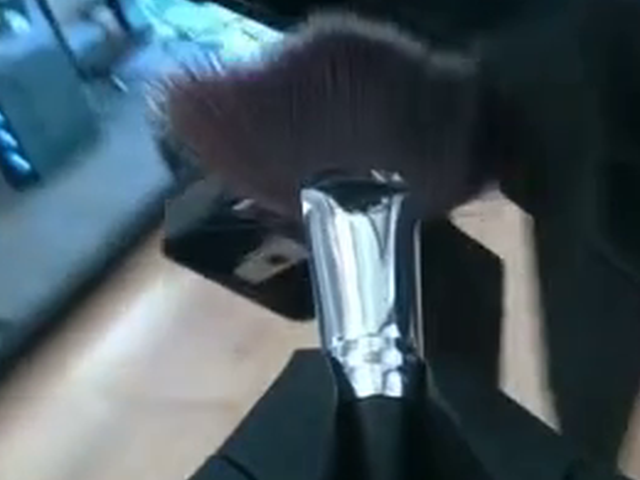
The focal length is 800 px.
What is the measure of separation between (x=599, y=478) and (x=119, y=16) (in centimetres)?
451.4

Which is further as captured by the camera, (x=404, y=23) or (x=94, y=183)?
(x=94, y=183)

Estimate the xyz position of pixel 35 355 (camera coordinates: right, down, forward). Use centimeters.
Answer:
(-17.4, 7.1, 48.2)

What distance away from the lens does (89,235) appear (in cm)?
292.3

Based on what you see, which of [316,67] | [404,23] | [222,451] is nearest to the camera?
[222,451]

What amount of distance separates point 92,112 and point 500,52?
3.93 m

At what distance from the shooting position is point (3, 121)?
3.42 meters

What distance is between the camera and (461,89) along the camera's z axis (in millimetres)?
138

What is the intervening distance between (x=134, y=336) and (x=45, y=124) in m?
3.39

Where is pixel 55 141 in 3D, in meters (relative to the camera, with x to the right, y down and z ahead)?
(-1.213, -0.449, 3.637)

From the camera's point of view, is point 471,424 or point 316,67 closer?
point 471,424

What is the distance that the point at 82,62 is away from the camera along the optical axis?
409.8 cm

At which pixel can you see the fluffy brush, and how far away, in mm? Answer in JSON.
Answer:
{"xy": [340, 116], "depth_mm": 123}

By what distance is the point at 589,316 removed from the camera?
142 millimetres

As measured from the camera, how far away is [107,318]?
0.49 metres

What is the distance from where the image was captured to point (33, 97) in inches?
139.84

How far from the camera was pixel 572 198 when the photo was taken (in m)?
0.14
